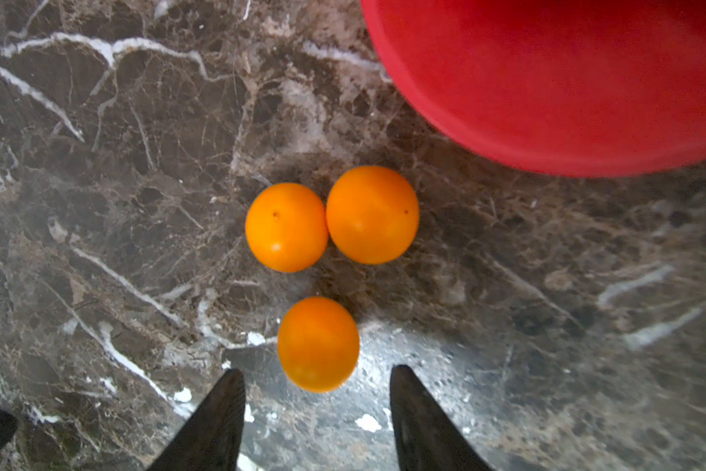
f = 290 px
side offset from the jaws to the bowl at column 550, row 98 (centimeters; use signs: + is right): 6
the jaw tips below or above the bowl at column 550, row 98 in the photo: below
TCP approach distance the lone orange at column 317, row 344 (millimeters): 11
